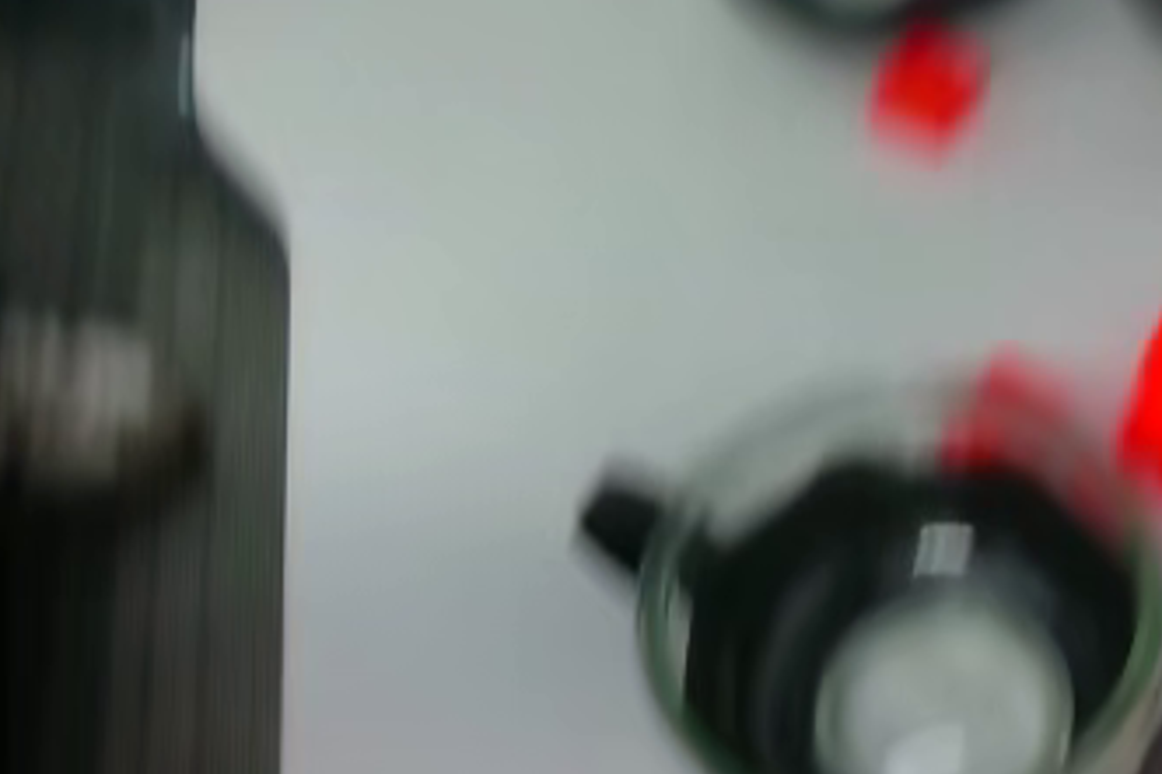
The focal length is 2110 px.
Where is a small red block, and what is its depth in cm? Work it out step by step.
Pixel: (929, 92)
Opposite edges: (911, 142), (947, 33)
Apparent size = √((947 - 911)² + (142 - 33)²) = 115 px
Real size ≈ 2.4 cm
Distance from the camera = focal length · real size / apparent size = 2110 · 2.4 / 115 = 44.0 cm
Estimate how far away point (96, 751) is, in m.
1.129
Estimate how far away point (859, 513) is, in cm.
34.5
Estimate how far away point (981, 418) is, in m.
0.340
